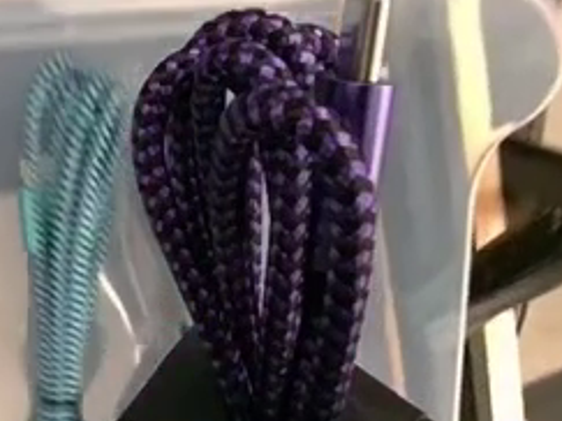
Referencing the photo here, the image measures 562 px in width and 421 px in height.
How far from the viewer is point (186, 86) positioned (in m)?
0.084

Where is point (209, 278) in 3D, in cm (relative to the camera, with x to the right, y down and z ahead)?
(-0.8, 0.7, 8.2)

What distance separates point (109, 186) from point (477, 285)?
0.369ft

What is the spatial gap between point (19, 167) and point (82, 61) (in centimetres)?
3.5

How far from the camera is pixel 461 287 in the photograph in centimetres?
23.1

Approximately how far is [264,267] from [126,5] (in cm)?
15.5

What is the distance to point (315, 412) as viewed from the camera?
77 millimetres

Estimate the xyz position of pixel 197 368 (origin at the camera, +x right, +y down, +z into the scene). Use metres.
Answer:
(-0.010, 0.018, 0.086)

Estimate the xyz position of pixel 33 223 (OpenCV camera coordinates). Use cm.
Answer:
(-6.8, 0.3, 20.0)

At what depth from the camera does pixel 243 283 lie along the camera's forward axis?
80 millimetres

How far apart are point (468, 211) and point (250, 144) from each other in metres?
0.168

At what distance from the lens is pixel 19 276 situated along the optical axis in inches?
8.51

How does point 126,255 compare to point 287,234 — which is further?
point 126,255

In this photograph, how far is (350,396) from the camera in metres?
0.081

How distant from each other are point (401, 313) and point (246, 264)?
6.81 inches

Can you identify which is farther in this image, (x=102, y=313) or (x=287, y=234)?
(x=102, y=313)

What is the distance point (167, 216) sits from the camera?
84mm

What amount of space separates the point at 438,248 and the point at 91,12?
0.409 feet

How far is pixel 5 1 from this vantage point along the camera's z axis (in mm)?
201

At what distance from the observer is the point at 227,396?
8.0 centimetres
